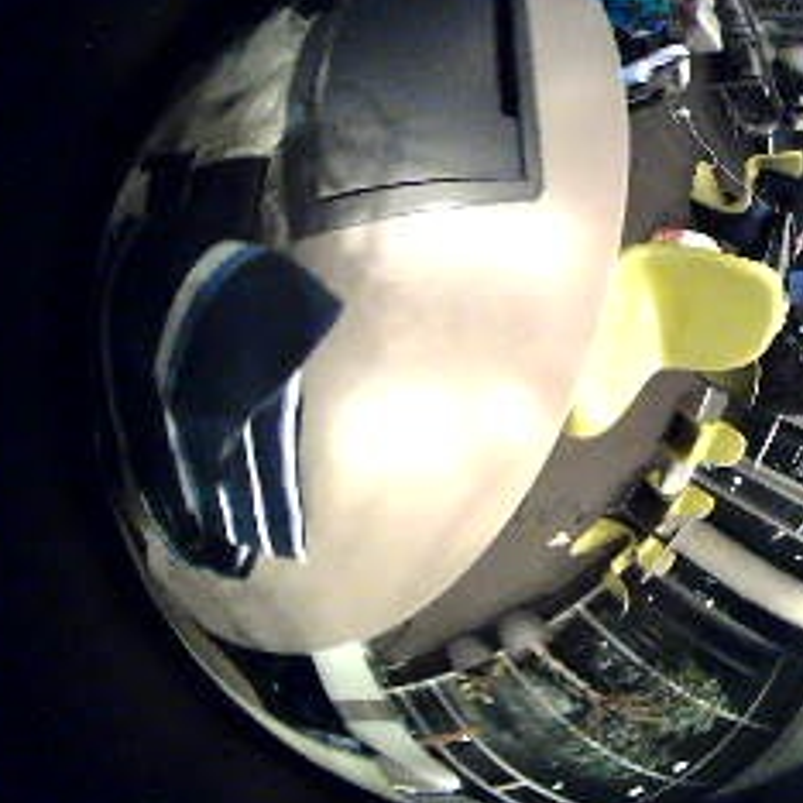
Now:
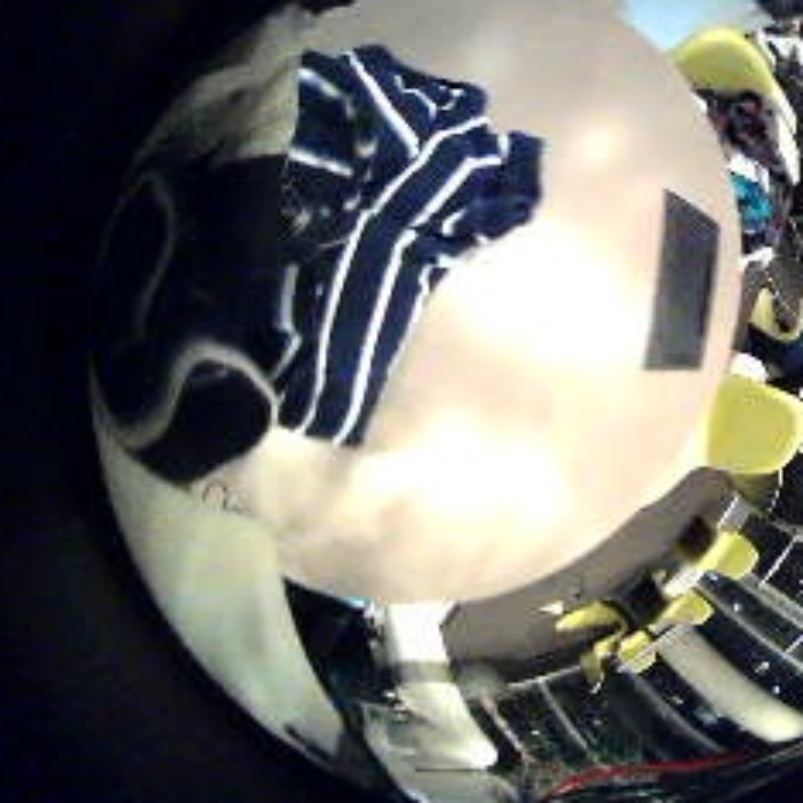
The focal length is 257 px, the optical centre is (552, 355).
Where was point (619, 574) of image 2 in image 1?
[612, 488]
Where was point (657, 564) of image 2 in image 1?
[648, 465]
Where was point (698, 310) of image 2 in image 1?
[477, 64]
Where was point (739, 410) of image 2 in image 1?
[694, 296]
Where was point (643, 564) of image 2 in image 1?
[634, 472]
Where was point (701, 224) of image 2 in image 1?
out of view
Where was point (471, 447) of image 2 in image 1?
out of view
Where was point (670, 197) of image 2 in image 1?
out of view
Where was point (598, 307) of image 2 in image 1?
out of view
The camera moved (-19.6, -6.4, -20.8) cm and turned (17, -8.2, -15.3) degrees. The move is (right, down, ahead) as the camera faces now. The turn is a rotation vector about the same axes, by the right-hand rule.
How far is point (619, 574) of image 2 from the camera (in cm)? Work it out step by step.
Match in image 1: (612, 488)
Lens distortion: too large to triangulate
Estimated depth: about 185.1 cm
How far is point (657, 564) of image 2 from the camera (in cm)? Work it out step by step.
Match in image 1: (648, 465)
Lens distortion: too large to triangulate
Estimated depth: about 215.2 cm
